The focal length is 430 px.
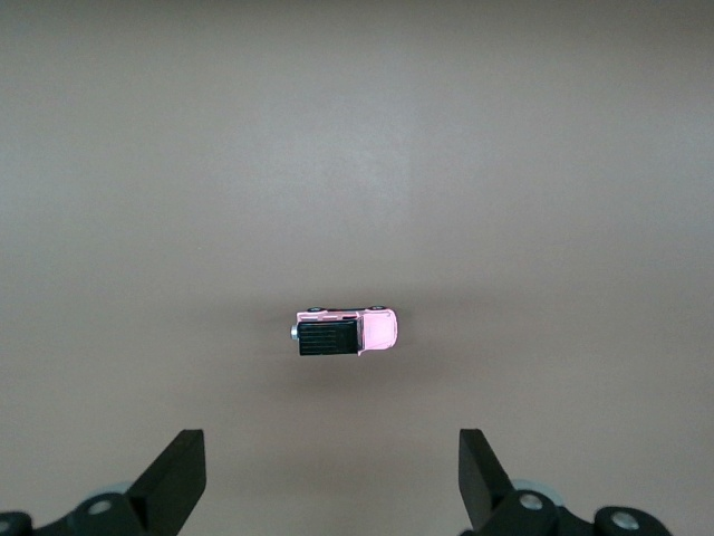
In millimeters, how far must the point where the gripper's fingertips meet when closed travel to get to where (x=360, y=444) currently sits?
461

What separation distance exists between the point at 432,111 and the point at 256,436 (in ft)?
1.59

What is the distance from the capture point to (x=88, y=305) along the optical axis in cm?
56.1

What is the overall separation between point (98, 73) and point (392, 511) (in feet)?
2.26

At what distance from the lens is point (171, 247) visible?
1.814 ft

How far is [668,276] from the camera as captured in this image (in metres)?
0.57

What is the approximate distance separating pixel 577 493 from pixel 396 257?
42.3 cm

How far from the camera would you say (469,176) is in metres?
0.55

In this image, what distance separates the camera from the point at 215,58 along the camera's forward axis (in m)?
0.52

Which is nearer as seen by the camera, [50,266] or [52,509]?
[50,266]

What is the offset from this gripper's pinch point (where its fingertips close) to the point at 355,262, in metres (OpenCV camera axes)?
(0.004, -0.075, 0.396)

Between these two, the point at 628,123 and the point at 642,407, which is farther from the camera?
the point at 642,407

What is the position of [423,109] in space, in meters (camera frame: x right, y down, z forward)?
(0.078, -0.202, 0.535)

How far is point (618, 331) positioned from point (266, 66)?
0.57 metres

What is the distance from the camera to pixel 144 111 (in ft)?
1.74

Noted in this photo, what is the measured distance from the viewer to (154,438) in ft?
1.92

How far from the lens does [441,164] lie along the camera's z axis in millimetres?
544

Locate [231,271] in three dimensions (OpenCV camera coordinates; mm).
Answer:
(-167, -1, 559)

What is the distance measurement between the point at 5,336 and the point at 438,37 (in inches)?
26.62

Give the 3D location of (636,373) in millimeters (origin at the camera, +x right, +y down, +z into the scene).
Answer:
(376, 137, 584)

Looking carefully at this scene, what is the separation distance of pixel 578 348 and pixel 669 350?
0.13 meters

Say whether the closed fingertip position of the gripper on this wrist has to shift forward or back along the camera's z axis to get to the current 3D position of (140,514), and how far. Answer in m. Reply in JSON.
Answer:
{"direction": "back", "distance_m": 0.052}

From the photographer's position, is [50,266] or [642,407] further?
[642,407]

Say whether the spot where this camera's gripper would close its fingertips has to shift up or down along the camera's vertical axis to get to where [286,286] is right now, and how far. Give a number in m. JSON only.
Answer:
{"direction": "up", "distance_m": 0.045}

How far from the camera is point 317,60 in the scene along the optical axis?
52.5cm
